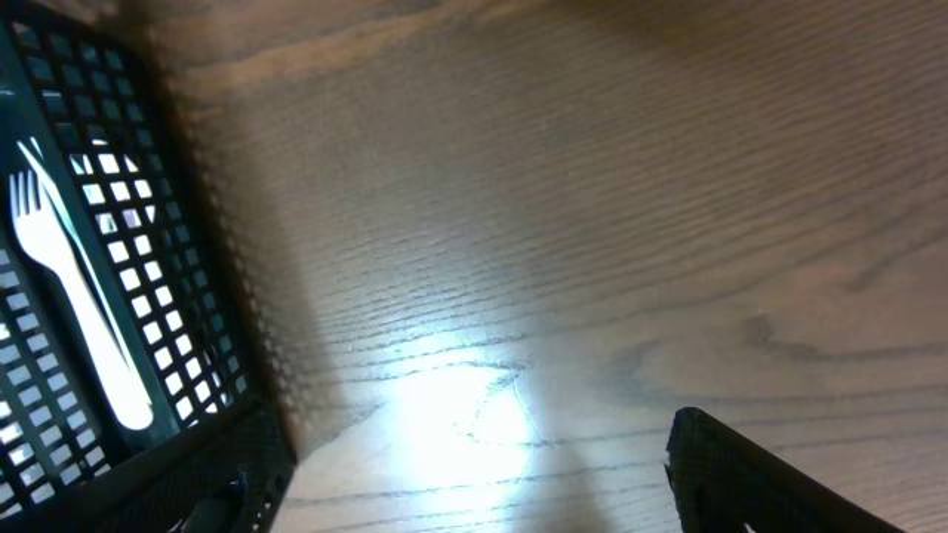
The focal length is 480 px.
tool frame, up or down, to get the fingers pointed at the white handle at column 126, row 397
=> down
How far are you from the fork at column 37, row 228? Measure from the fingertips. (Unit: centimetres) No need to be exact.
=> approximately 29 cm
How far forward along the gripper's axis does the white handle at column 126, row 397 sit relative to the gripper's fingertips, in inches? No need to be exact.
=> approximately 6 in
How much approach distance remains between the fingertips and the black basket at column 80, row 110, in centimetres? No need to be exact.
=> approximately 13 cm
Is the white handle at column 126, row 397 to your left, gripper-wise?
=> yep
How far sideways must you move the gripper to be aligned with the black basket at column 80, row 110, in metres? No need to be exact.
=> left: 0.16 m
